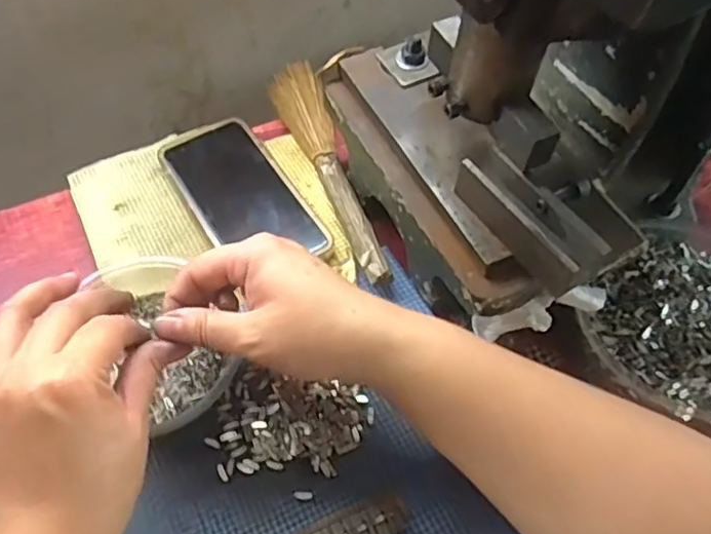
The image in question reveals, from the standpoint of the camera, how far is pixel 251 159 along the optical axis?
483 mm

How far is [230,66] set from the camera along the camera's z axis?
0.648 meters

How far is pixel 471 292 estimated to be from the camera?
0.371 meters

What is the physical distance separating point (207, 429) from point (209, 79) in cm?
41.2

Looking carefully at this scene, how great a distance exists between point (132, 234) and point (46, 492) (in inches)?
9.59

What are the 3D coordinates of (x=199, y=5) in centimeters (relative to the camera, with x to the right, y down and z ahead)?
(-15.0, -25.0, 58.6)

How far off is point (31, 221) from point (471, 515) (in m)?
0.380

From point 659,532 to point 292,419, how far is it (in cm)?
19.7

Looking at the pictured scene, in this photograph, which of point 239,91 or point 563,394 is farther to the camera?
point 239,91

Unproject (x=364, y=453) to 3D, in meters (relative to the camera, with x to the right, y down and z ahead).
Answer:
(0.005, 0.111, 0.375)

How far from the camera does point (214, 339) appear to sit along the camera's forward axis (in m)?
0.311

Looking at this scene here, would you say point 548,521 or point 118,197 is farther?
point 118,197

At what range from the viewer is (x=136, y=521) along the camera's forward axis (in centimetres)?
34.8

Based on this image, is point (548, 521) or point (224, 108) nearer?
point (548, 521)

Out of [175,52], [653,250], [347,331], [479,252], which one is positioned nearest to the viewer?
[347,331]

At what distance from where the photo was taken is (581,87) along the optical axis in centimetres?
42.6

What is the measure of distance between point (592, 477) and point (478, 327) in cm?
12.7

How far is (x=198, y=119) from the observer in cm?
69.1

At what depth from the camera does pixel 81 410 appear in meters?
0.251

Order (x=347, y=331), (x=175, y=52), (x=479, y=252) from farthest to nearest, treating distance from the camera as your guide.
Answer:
(x=175, y=52) → (x=479, y=252) → (x=347, y=331)

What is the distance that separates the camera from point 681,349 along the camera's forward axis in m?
0.395

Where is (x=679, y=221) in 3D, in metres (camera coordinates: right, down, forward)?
(0.232, -0.033, 0.467)

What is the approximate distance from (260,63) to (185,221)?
27.1 centimetres
